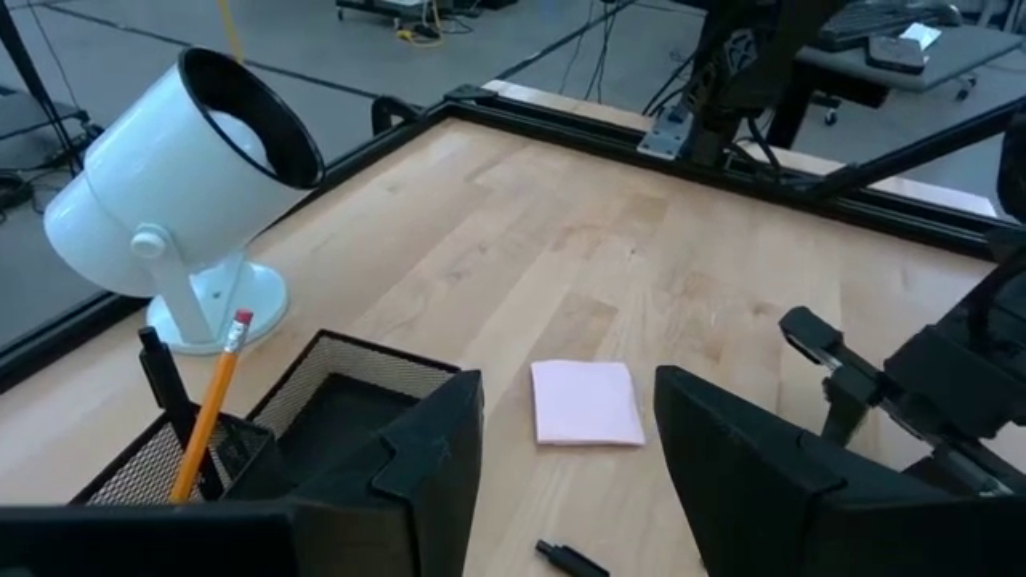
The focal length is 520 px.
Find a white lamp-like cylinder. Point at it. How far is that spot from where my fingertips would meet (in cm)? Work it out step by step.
Where the fingertips would meet: at (565, 384), depth ≈ 11.0 cm
White lamp-like cylinder: at (204, 162), depth ≈ 29.6 cm
Ahead = object depth - fingertip depth = 29.6 - 11.0 = 18.6 cm
Right of the fingertips ≈ -19.0 cm
Down from the fingertips ≈ -9.5 cm
Straight-line distance = √(ahead² + right² + down²) = √(18.6² + (-19.0)² + (-9.5)²) = 28.2 cm
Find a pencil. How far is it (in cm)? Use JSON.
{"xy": [241, 326], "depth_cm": 22.7}
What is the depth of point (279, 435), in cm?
33.1
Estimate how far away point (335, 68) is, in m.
3.38
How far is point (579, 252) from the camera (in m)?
0.53
